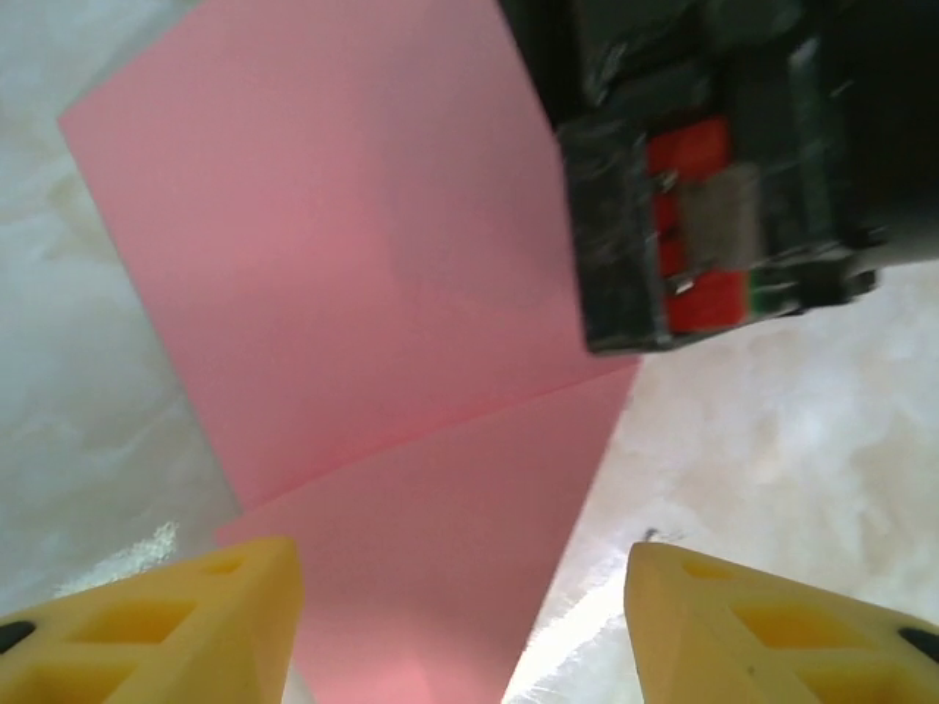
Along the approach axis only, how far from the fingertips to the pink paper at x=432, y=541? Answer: Looks like 1.4 cm.
